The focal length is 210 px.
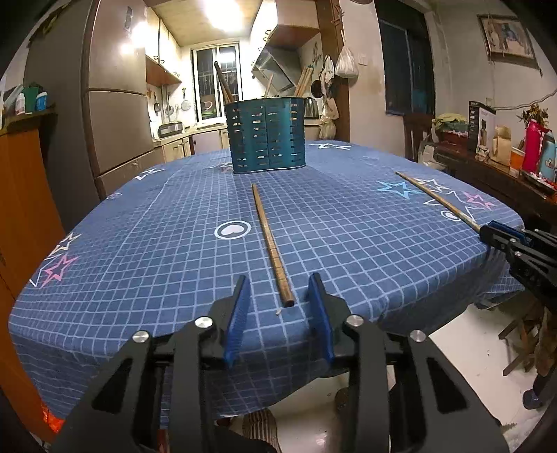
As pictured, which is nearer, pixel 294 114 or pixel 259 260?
pixel 259 260

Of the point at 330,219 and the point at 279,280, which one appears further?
the point at 330,219

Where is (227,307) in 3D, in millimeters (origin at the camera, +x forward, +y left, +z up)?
(86, 22, -33)

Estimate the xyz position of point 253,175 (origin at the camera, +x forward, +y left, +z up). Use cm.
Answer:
(37.0, 4.6, 9.8)

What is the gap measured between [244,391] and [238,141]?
14.84 inches

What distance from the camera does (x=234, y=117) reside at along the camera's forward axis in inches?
13.66

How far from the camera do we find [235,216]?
0.763ft

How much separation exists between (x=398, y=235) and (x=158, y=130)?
323.3 cm

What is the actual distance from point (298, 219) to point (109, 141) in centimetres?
87.8

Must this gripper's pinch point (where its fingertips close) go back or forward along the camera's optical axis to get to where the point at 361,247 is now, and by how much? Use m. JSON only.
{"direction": "forward", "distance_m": 0.034}

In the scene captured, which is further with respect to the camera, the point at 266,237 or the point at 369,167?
the point at 369,167

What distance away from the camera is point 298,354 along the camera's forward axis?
0.104 metres

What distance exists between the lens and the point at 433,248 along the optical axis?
0.149m

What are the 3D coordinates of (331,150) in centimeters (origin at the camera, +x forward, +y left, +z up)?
(57.8, -15.2, 23.4)

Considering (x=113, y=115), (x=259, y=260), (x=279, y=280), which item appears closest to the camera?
(x=279, y=280)

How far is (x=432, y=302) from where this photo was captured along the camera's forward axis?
0.401 feet

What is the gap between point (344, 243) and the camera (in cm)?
17.2

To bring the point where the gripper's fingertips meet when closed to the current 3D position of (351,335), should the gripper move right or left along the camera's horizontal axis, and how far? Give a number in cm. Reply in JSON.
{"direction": "right", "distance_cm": 2.7}

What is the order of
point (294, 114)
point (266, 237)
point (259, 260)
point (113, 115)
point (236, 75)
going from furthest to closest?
point (236, 75), point (113, 115), point (294, 114), point (266, 237), point (259, 260)

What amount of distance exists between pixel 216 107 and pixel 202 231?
11.643ft

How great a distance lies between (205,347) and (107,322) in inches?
4.17

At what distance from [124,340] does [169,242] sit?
4.58 inches

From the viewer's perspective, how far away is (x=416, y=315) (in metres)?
0.121

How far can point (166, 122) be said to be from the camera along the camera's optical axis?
2.649 metres

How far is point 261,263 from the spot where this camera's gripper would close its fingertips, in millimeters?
32

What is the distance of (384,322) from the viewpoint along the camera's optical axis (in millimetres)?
113

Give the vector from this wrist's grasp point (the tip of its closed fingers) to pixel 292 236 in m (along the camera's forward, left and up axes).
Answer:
(0.056, -0.012, 0.030)
